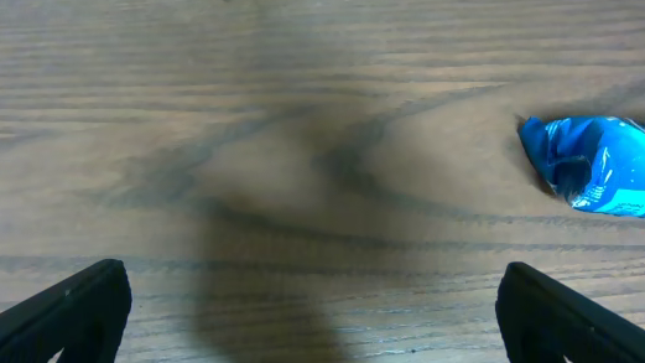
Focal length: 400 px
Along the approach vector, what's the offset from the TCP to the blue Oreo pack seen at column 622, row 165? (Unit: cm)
Estimated 7.2cm.
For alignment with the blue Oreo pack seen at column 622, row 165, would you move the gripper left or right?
I'm going with right.
